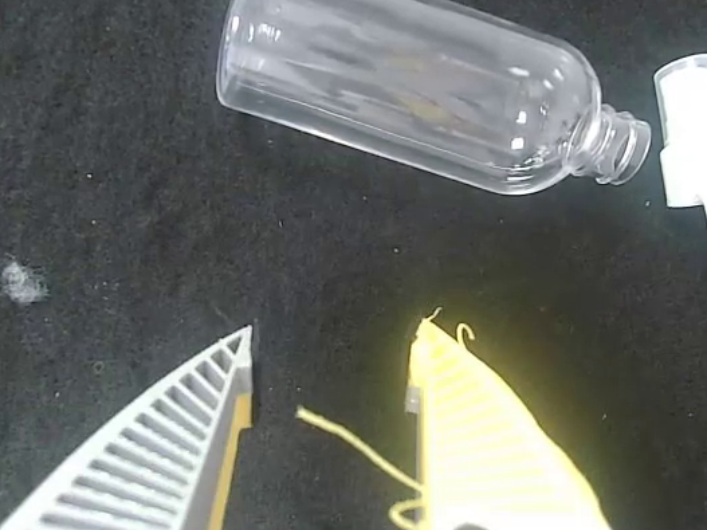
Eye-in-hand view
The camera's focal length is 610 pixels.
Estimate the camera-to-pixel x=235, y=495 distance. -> 6.6 inches
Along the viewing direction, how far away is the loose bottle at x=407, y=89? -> 6.1 inches
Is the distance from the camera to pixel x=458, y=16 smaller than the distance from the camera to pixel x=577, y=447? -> yes
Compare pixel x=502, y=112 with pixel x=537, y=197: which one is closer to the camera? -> pixel x=502, y=112
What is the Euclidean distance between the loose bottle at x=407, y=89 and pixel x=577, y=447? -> 4.5 inches
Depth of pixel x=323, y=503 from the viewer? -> 6.7 inches
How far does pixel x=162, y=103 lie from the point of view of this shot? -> 6.8 inches
